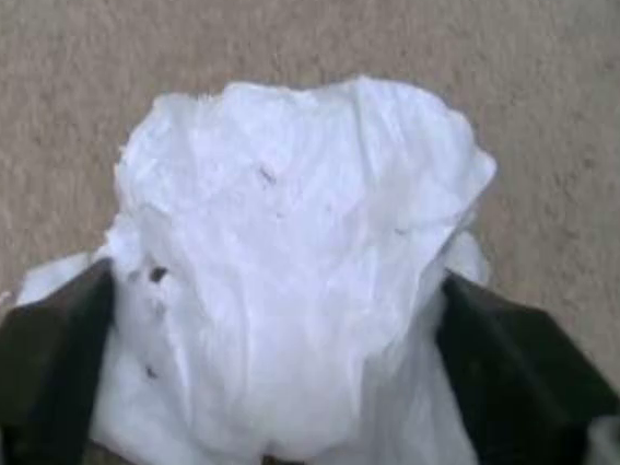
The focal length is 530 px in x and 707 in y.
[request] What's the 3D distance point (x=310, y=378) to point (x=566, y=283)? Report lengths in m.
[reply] ~0.099 meters.
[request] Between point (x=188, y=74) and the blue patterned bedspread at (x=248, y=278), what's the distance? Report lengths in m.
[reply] Not in view.
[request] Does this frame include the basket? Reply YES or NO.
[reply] NO.
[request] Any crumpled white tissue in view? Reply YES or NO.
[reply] YES.
